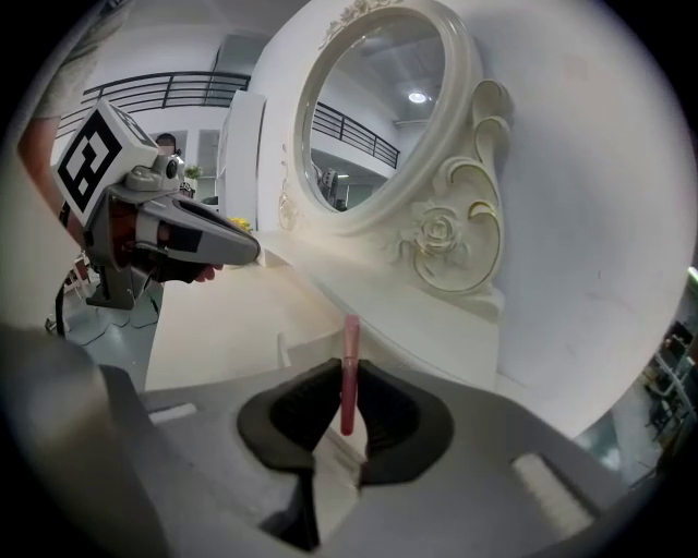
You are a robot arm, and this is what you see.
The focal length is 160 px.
distance from camera to the tube at (x=349, y=364) (millimetres)?

Around 102 mm.

distance from camera to the surface at (x=456, y=265) (millimetres)?

Around 200 mm.

distance from camera to the surface at (x=392, y=339) (millimetres)?

Around 150 mm.

distance from camera to the surface at (x=305, y=255) (millimetres)?

Around 360 mm.

